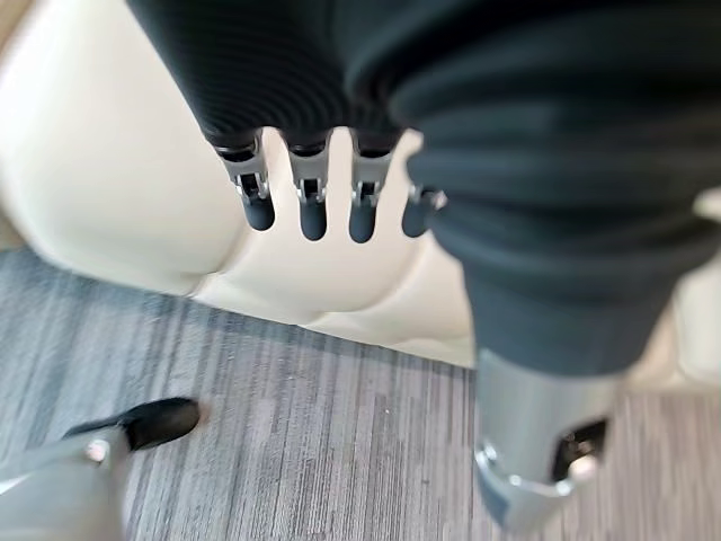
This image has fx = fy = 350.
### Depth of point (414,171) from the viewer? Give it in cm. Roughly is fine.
6 cm

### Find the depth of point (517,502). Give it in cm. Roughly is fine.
7 cm

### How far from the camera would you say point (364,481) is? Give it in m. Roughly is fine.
0.73 m

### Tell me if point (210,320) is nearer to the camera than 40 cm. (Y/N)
N

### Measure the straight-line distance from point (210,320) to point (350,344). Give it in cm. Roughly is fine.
28 cm

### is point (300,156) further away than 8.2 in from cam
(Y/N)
N

